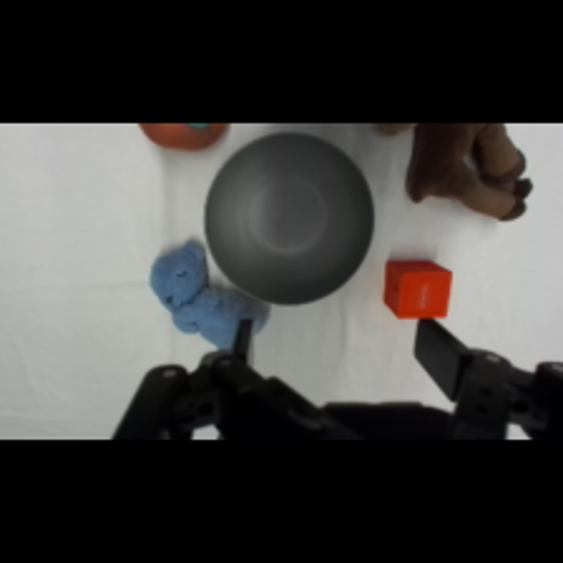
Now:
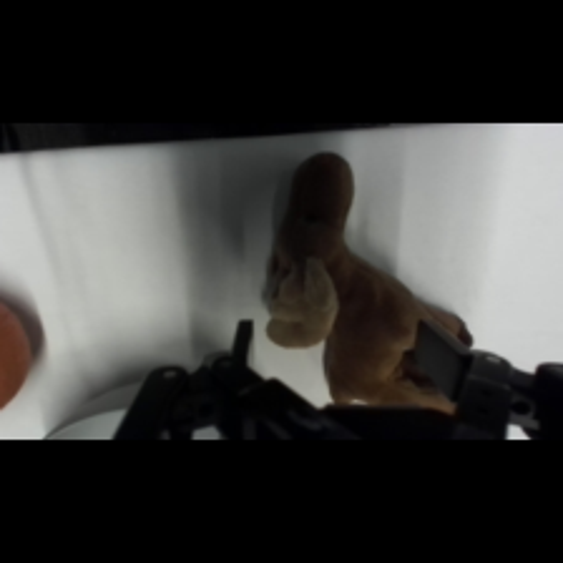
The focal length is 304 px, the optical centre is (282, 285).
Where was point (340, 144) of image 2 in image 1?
out of view
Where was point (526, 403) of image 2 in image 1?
on the gripper
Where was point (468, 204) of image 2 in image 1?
out of view
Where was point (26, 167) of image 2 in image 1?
out of view
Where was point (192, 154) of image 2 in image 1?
out of view
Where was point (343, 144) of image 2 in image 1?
out of view
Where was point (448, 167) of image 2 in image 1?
out of view
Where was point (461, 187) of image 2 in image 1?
out of view
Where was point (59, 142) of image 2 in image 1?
out of view
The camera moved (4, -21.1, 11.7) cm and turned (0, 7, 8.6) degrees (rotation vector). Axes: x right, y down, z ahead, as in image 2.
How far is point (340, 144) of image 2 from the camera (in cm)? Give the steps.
Same point in image 1: out of view, so can't triangulate
Depth ≈ 20.5 cm
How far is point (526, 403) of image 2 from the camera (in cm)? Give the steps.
Same point in image 1: it moves with the camera, so can't triangulate
Depth ≈ 10.1 cm
